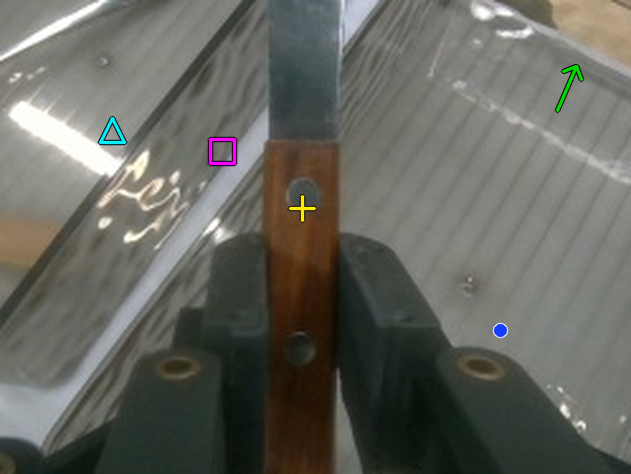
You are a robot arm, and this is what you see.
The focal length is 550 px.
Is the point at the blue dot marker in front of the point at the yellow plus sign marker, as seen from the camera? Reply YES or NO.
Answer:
NO
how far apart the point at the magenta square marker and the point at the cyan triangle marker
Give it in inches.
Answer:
2.1 in
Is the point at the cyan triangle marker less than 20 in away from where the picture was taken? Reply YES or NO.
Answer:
YES
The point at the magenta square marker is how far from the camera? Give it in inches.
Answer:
8.7 in
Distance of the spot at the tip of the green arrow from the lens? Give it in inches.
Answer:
10.3 in
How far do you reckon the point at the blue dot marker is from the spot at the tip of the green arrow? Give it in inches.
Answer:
5.0 in
